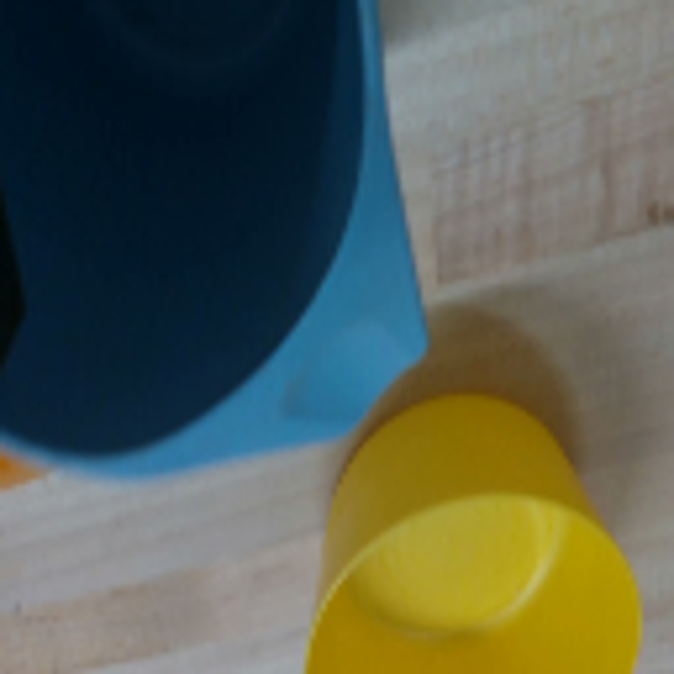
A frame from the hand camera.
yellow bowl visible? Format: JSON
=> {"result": true}
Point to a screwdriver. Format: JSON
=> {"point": null}
